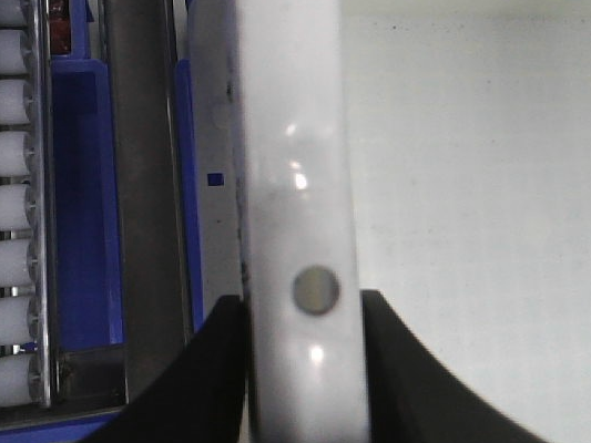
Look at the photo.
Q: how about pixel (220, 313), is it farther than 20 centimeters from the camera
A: no
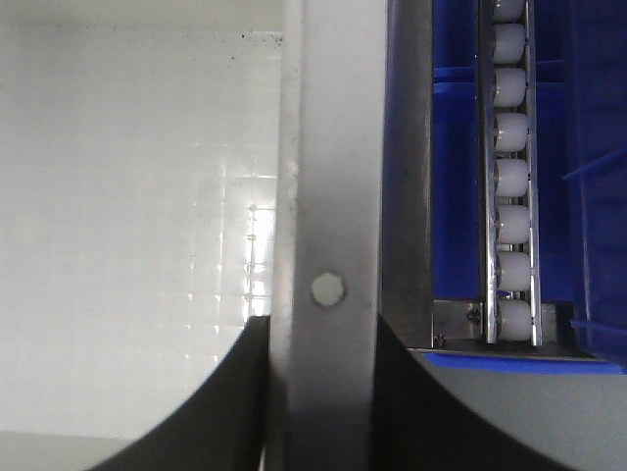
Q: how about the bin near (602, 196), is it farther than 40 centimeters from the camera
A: no
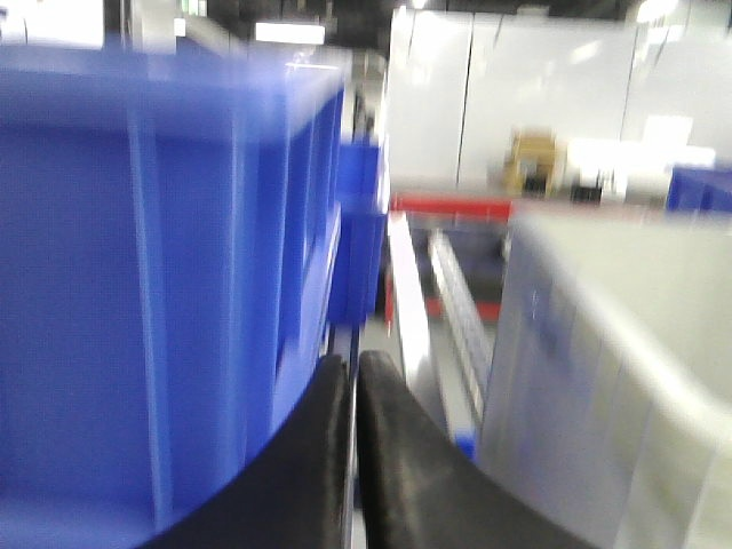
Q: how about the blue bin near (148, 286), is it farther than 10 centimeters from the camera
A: yes
